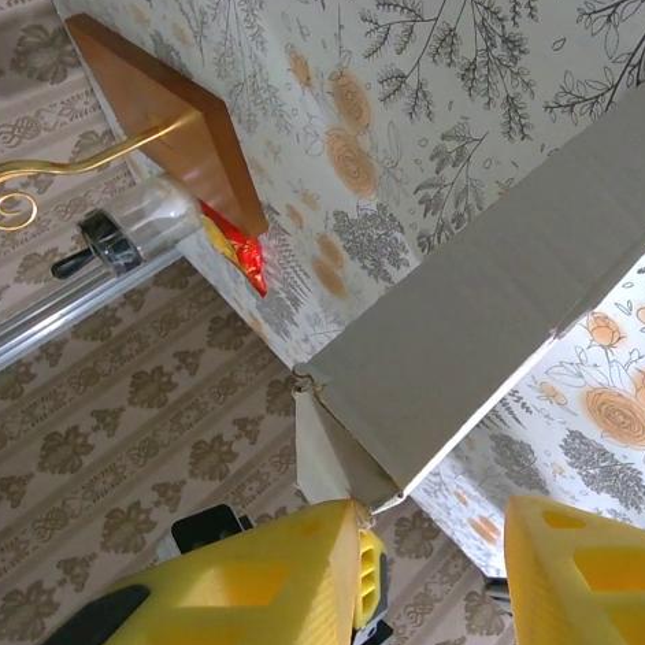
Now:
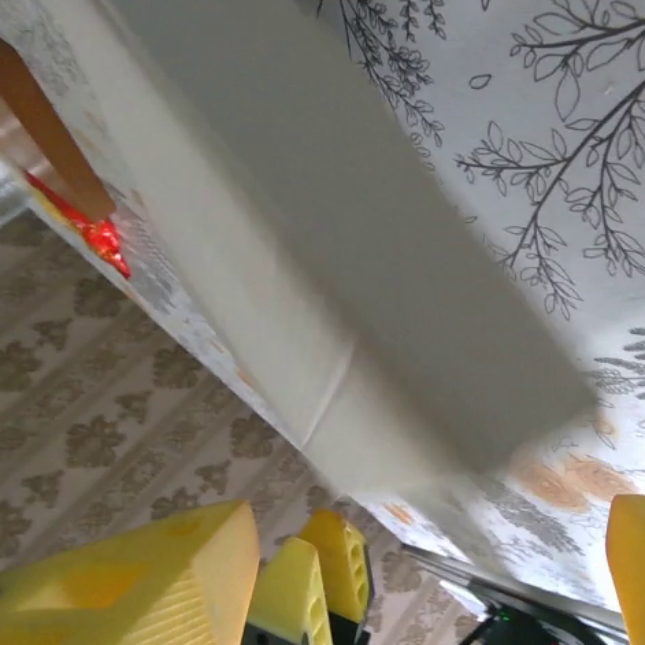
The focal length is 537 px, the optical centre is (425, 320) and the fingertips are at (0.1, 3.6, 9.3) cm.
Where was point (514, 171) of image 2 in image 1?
[582, 104]
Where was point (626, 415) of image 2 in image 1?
out of view
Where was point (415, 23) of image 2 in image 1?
[519, 15]
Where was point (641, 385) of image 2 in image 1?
out of view
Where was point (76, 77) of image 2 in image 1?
[267, 112]
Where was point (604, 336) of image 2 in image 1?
out of view
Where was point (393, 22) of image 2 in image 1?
[505, 17]
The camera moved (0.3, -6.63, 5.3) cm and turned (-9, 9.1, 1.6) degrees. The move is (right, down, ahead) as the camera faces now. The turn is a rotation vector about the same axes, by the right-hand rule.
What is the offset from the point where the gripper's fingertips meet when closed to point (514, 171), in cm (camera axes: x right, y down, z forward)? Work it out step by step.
Same point in image 1: (582, 104)
Lens distortion: small
With the camera's turn undone = (582, 104) rotated by (9, -9.1, -1.6) degrees = (494, 4)
Parallax in y = 4 - 171 = -167 px
Pixels from centre = 4 - 320 = -316 px
Depth = (focal length * move down - pixels from centre * move ahead) / parallax = (537 * (-6.63) - (-316) * 5.3) / (-167) = (-3560.31 - (-1674.8)) / (-167) = -1885.51 / (-167) = 11.3 cm
Right of the camera = (x - centre x) * depth / focal length = (514 - 425) * 11.3 / 537 = 1.9 cm
Down from the camera = (y - centre y) * depth / focal length = (171 - 320) * 11.3 / 537 = -3.1 cm
Offset = (right, down, depth) - fingertips = (1.9, -3.1, 11.3) - (0.1, 3.6, 9.3) = (1.8, -6.7, 2.0) cm
Between the fingers? no
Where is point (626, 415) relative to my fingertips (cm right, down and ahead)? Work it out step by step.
Same point in image 1: out of view, so can't triangulate
Depth by eye ~ 15.1 cm
Right of the camera = (x - centre x) * depth / focal length = (626 - 425) * 15.1 / 537 = 5.7 cm
Down from the camera = (y - centre y) * depth / focal length = (415 - 320) * 15.1 / 537 = 2.7 cm
Offset = (right, down, depth) - fingertips = (5.7, 2.7, 15.1) - (0.1, 3.6, 9.3) = (5.6, -0.9, 5.8) cm
Between the fingers? no
